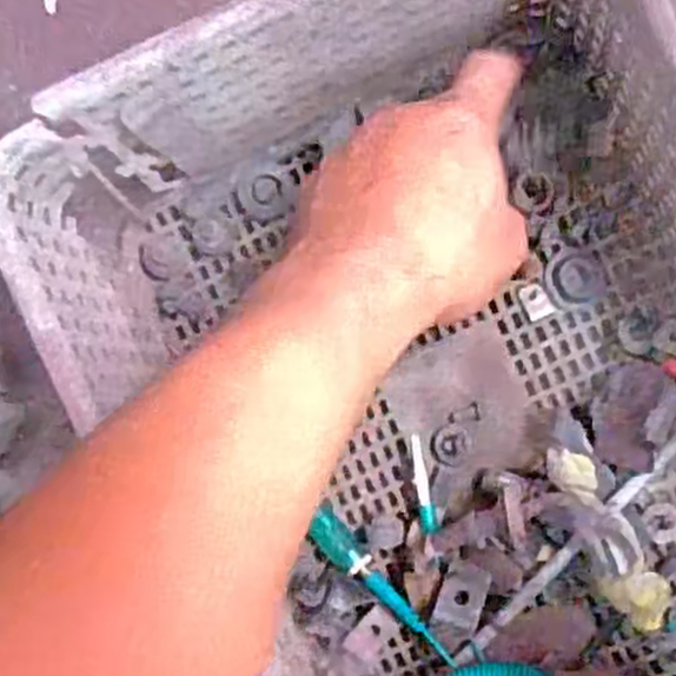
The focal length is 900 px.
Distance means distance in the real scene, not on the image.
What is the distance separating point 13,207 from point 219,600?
0.703 feet

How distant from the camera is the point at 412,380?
1.408 ft

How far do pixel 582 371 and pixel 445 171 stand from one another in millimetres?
140

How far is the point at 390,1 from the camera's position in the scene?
0.382 meters

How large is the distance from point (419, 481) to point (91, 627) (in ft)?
0.737

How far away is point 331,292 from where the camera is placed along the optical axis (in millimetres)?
281

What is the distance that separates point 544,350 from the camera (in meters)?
0.423

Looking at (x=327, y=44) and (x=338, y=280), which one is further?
(x=327, y=44)

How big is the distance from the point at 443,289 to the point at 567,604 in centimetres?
19.1

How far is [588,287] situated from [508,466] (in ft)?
0.304

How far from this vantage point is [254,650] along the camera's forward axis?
0.236m

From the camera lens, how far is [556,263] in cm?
42.1

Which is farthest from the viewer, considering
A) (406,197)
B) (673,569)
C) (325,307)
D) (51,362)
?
(673,569)

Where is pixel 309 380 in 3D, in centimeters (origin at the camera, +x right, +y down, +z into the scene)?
(-0.8, 1.3, 26.4)

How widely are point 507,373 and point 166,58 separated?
0.197 metres

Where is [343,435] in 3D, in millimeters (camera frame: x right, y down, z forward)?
(2, 30, 274)

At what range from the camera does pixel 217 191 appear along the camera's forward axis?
449 millimetres

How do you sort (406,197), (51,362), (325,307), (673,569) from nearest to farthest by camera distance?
(325,307) < (406,197) < (51,362) < (673,569)

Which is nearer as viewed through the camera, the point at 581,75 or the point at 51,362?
the point at 51,362

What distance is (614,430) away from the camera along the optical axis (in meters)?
0.408

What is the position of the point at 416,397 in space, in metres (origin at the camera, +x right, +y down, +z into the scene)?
(0.038, 0.029, 0.428)

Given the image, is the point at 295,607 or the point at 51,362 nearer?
the point at 51,362

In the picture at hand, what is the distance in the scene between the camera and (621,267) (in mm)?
418
